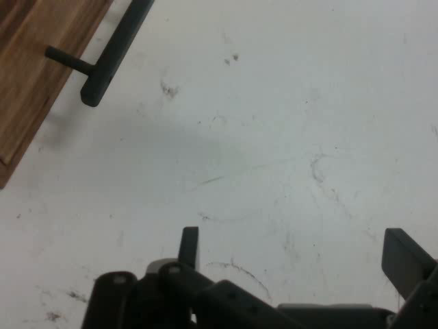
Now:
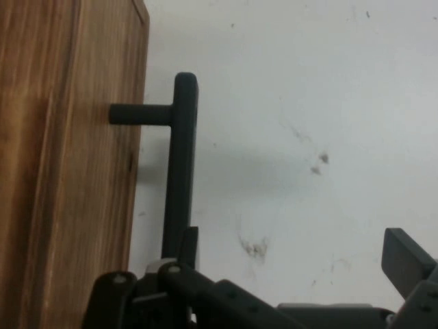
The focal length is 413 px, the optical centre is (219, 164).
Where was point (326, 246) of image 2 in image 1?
[215, 106]
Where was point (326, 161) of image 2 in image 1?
[236, 59]
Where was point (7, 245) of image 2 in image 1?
out of view
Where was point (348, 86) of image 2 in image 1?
[267, 23]
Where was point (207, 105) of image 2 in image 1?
out of view
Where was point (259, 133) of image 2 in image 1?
[200, 25]
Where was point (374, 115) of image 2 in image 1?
[276, 46]
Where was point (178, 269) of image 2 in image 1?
on the gripper
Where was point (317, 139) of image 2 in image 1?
[236, 44]
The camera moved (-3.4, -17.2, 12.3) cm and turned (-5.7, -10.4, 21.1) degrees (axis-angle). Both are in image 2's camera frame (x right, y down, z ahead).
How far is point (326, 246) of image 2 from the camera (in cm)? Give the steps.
Same point in image 1: (215, 106)
Lens distortion: small
Without the rotation = (215, 106) rotated by (5.7, 10.4, -21.1) degrees = (261, 55)
Disparity in y = 55 - 246 = -191 px
Pixels from centre = 55 - 164 = -109 px
Depth = (focal length * move down - pixels from centre * move ahead) / disparity = (413 * (-17.2) - (-109) * 12.3) / (-191) = (-7103.6 - (-1340.7)) / (-191) = -5762.9 / (-191) = 30.2 cm
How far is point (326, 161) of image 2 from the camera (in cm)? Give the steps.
Same point in image 1: (236, 59)
Lens distortion: small
Without the rotation = (236, 59) rotated by (5.7, 10.4, -21.1) degrees = (263, 0)
Disparity in y = 0 - 161 = -161 px
Pixels from centre = 0 - 164 = -164 px
Depth = (focal length * move down - pixels from centre * move ahead) / disparity = (413 * (-17.2) - (-164) * 12.3) / (-161) = (-7103.6 - (-2017.2)) / (-161) = -5086.4 / (-161) = 31.6 cm
